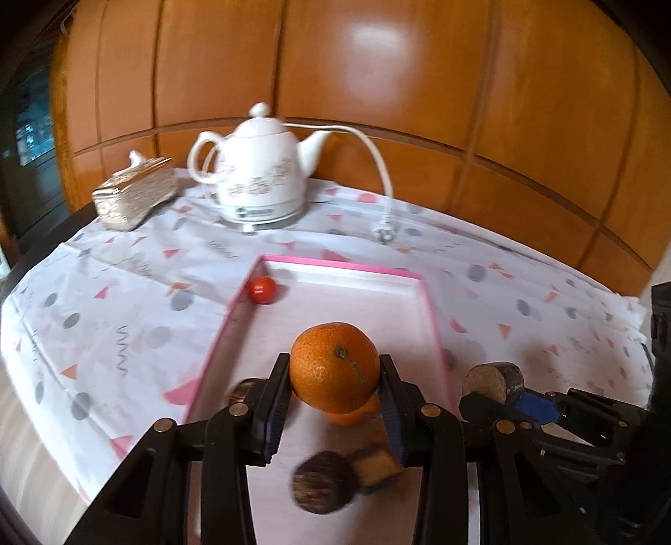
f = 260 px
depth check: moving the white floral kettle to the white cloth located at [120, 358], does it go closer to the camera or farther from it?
closer
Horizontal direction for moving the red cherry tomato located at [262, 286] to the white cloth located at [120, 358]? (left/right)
left
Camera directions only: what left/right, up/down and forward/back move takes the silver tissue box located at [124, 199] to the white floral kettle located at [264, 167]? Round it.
right by 29 centimeters / up by 1 centimeter / back by 1 centimeter
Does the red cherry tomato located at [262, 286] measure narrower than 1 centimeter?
no
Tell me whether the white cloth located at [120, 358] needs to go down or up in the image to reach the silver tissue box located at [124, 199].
up
